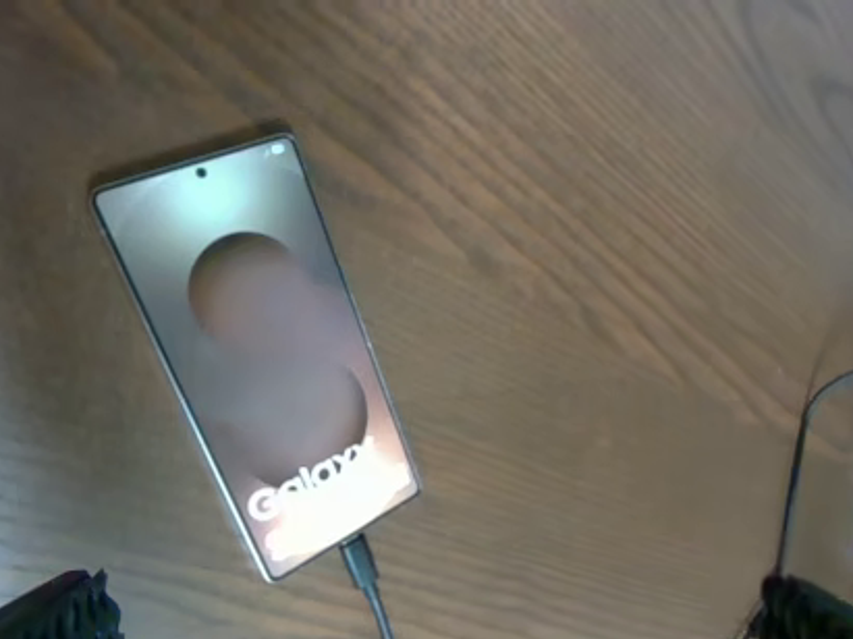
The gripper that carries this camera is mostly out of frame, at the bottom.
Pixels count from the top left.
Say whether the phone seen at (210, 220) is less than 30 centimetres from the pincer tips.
Yep
